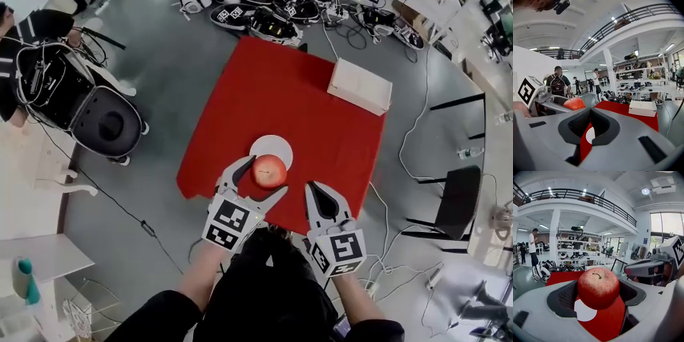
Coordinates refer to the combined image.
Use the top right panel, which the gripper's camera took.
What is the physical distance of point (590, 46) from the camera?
2868 millimetres

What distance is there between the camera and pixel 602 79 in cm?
595.3

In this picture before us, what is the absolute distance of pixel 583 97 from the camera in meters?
3.274

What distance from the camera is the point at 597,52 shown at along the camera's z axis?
2.333 metres

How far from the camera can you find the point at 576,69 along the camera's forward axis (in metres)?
4.537

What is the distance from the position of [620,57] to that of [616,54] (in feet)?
3.172

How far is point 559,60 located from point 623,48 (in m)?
3.652

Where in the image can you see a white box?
(642, 108)

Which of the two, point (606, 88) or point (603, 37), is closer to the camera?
point (603, 37)

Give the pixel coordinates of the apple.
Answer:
(574, 104)

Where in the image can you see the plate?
(589, 135)

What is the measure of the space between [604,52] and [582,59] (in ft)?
6.296

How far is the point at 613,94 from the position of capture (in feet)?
7.112

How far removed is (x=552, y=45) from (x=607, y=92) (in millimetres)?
7474

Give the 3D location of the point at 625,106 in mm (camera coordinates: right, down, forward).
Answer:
(311, 245, 540)

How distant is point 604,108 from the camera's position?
58.9 centimetres

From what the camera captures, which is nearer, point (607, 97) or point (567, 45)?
point (607, 97)

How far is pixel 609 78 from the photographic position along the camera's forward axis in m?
2.323

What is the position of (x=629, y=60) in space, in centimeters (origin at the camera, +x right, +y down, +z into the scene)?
(113.1, -88.7, 158.5)

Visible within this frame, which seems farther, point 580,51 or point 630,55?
point 580,51
